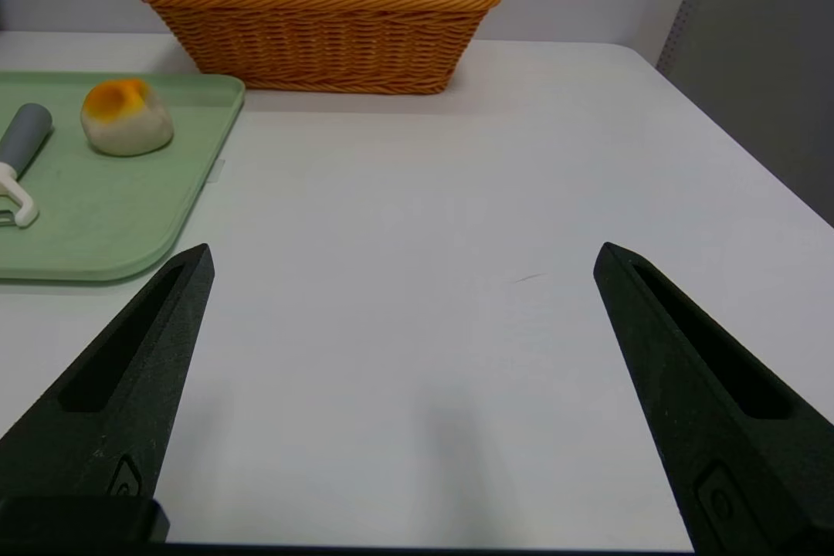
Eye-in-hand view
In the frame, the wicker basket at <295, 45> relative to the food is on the right.
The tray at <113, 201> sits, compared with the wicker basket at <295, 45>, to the left in the photo.
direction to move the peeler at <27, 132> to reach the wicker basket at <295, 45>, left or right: right
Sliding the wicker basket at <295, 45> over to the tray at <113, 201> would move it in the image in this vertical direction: down.
